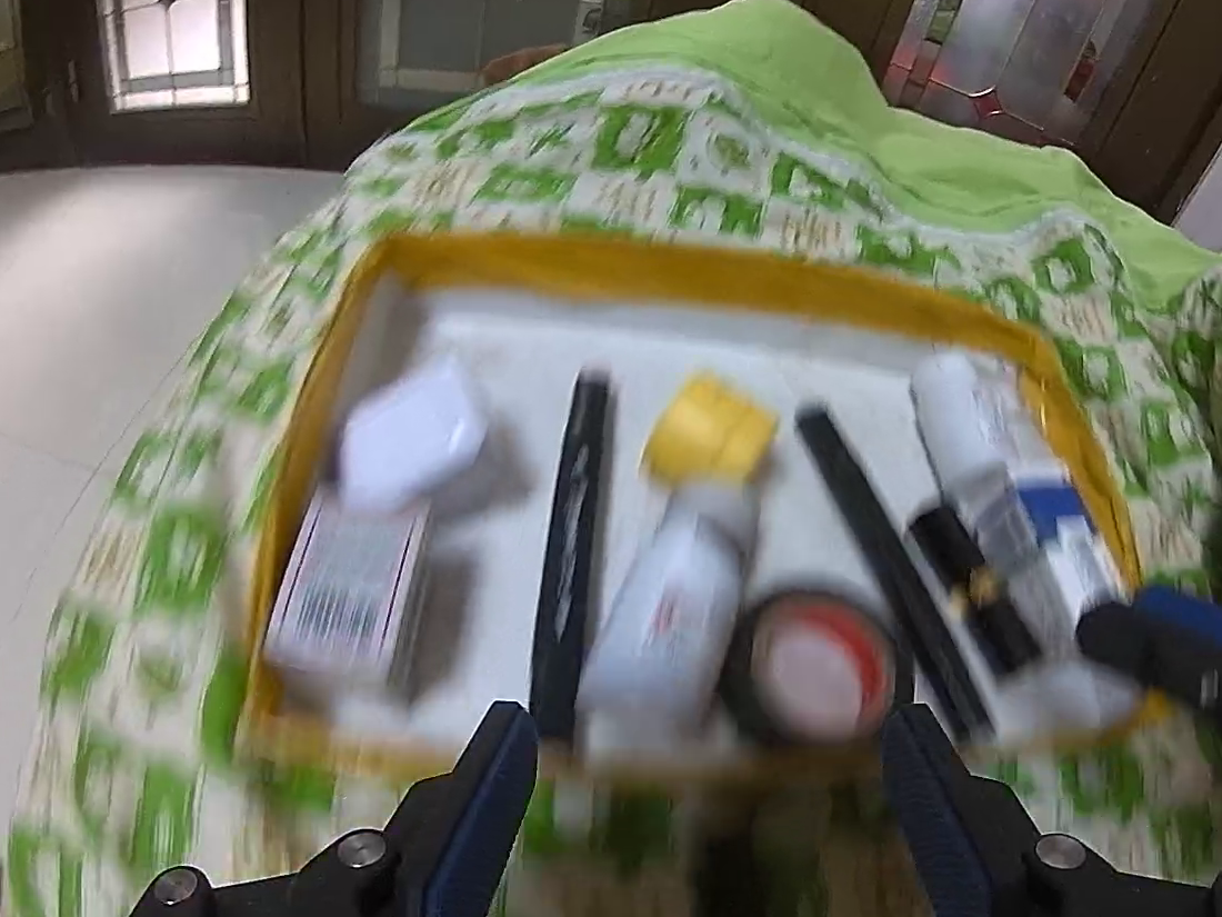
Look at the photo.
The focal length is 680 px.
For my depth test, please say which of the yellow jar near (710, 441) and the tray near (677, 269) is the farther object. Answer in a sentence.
I think the tray.

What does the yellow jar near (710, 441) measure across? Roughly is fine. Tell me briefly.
About 4 centimetres across.

